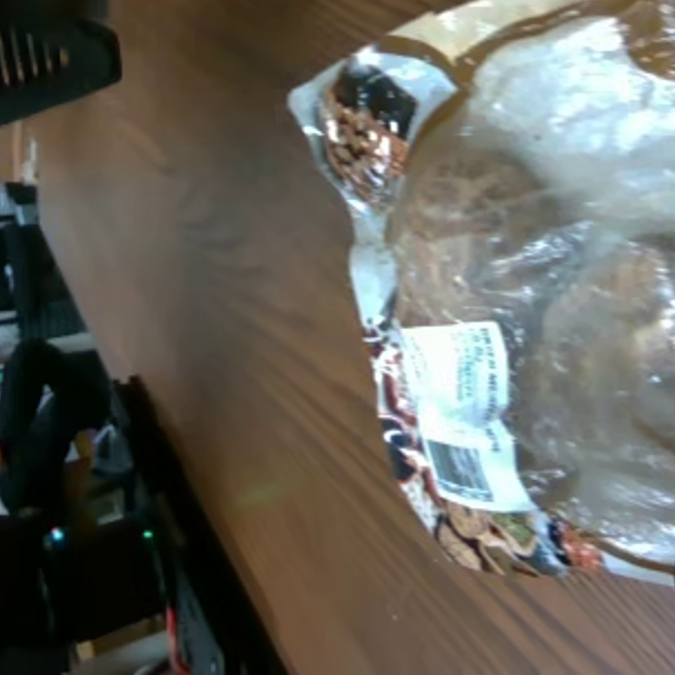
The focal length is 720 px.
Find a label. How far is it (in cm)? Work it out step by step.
Position in the image: (456, 354)
Opposite edges: (449, 325), (482, 509)
Size in pixels = √((482 − 449)² + (509 − 325)²) = 187 px
Real size ≈ 4.7 cm
Depth = focal length × real size ÷ size in pixels = 720 × 4.7 ÷ 187 = 18.1 cm
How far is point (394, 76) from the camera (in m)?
0.186
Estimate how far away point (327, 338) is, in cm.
28.7
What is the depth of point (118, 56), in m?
0.208
